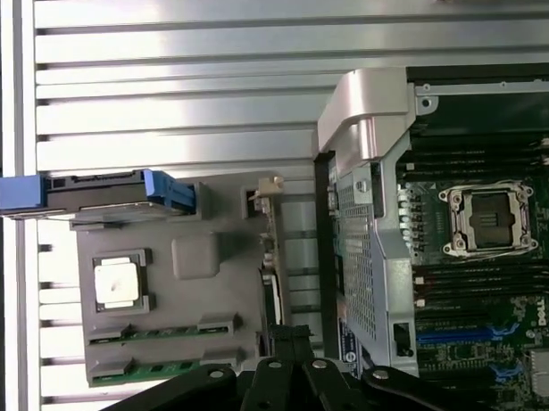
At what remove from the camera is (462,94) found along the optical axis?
224 mm

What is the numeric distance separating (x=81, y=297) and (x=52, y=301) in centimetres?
3.6

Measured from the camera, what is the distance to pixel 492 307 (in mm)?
363

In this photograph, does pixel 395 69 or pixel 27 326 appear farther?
pixel 27 326

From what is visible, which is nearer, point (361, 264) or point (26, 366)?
point (361, 264)

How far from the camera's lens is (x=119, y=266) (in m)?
0.353

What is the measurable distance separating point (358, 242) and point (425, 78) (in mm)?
123

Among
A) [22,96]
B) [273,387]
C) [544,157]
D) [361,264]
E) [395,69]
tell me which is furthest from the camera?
[22,96]

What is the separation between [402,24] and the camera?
1.321 feet

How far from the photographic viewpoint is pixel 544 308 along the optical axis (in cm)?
36.5

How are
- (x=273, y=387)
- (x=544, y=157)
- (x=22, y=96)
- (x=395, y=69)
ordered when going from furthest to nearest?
(x=22, y=96) → (x=544, y=157) → (x=395, y=69) → (x=273, y=387)

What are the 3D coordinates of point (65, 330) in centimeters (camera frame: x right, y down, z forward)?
(-22.2, 13.3, 36.7)

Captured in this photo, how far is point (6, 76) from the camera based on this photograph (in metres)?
0.384

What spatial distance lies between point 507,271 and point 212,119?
13.90 inches

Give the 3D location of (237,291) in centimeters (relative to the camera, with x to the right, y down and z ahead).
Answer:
(-3.8, 8.9, 36.7)

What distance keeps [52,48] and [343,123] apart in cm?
35.3

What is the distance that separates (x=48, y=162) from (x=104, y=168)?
6.1 centimetres

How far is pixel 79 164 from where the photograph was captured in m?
0.379

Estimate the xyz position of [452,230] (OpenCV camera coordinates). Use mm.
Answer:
(184, 26, 364)

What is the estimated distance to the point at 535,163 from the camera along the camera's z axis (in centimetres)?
36.9

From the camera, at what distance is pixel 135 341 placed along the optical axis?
34.7 centimetres

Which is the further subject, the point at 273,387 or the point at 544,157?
the point at 544,157

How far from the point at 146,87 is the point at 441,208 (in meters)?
0.345
